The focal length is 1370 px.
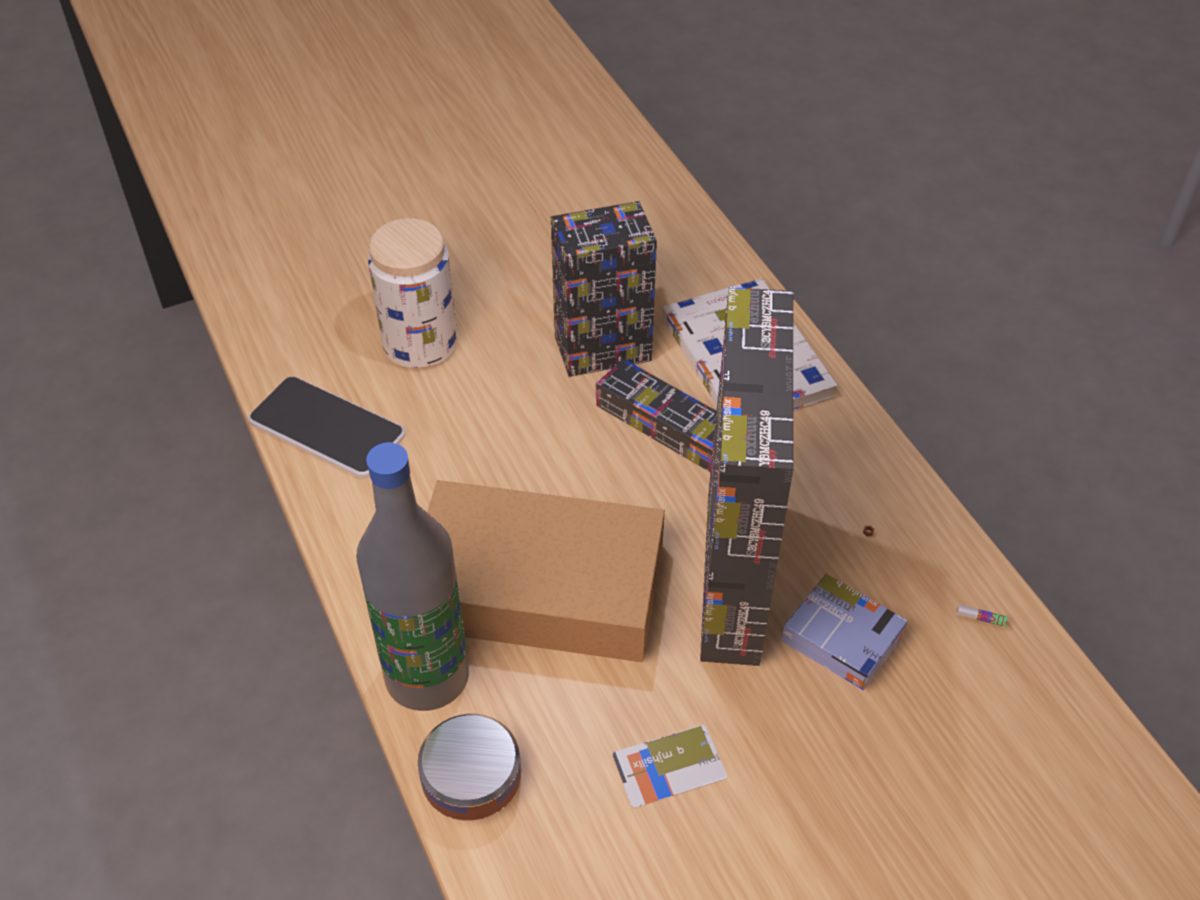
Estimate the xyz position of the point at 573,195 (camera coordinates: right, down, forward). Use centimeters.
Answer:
(-3.2, -30.7, 165.8)

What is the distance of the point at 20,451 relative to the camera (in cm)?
235.5

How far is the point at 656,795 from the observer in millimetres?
1154

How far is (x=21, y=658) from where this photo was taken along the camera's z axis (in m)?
2.090

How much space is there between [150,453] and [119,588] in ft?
0.914

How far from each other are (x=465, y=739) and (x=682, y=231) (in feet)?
2.344

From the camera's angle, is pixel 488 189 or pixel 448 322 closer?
pixel 448 322

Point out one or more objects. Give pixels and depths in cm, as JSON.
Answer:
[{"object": "phone", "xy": [324, 424], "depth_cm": 141.0}, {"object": "box", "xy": [748, 474], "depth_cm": 103.0}]

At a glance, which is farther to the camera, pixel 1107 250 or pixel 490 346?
pixel 1107 250

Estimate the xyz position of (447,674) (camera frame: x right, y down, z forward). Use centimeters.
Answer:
(-13.0, 19.2, 117.6)

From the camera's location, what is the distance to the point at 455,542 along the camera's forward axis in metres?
1.253

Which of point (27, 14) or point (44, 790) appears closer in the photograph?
point (44, 790)

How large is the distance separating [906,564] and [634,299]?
1.242ft

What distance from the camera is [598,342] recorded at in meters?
1.435

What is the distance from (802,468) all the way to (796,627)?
0.688 ft

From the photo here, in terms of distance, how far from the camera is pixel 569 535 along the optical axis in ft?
4.127

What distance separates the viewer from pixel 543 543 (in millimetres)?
1252

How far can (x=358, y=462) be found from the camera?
4.519ft
